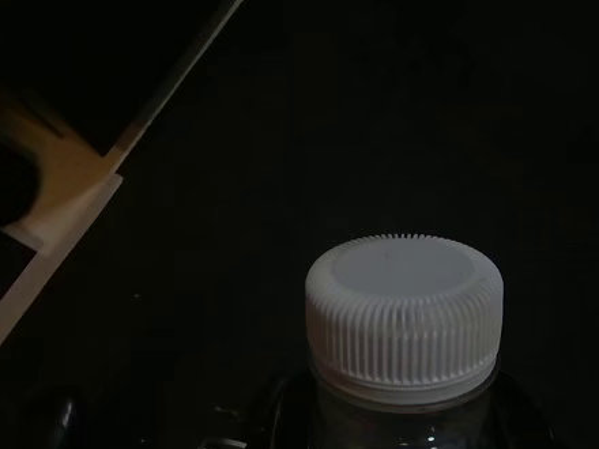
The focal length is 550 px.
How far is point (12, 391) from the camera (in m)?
0.528
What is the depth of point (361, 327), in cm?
6.8
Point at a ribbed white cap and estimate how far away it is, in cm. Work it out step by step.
Position in the image: (403, 314)
Endpoints: (306, 321), (501, 321)
Size in pixels = 501 - 306 = 195 px
Actual size ≈ 2.6 cm
Depth = focal length * actual size / size in pixels = 550 * 2.6 / 195 = 7.3 cm
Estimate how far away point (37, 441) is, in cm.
49.8
